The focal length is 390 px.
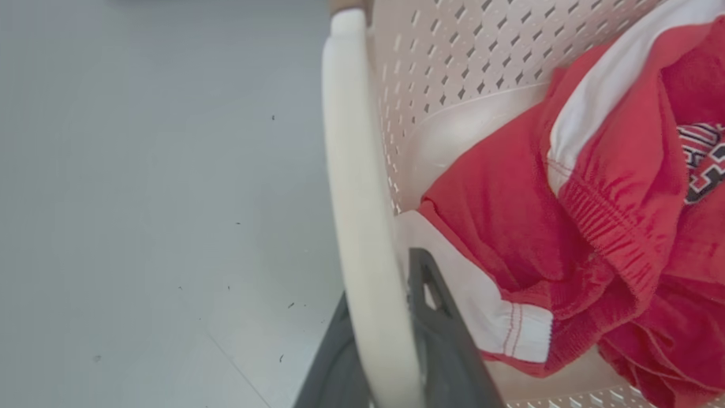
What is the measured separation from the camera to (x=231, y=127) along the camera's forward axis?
260mm

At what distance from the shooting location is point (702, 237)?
14.9cm

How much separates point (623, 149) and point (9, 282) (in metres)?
0.34

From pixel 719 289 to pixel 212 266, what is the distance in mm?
266

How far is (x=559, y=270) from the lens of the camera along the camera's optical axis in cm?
17.0

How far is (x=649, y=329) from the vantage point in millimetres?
162

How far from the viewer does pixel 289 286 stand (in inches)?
9.60

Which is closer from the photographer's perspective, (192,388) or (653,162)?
(653,162)

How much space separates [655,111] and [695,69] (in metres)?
0.06

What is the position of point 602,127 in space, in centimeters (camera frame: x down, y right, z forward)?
(-3.2, 9.9, 15.3)

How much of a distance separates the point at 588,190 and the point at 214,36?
0.24 m

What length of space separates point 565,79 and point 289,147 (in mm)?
164

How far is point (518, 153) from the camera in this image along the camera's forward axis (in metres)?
0.18

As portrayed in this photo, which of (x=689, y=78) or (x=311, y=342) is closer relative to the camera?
(x=689, y=78)

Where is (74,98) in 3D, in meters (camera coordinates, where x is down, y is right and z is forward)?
(-0.067, -0.183, 0.265)

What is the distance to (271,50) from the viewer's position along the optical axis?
0.27 m

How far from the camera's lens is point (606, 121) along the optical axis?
153 mm

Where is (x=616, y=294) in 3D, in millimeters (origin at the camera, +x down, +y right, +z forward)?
(39, 110, 155)

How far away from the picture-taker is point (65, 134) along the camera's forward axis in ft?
0.86

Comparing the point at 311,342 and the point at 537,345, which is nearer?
the point at 537,345

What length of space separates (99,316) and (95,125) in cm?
11.9
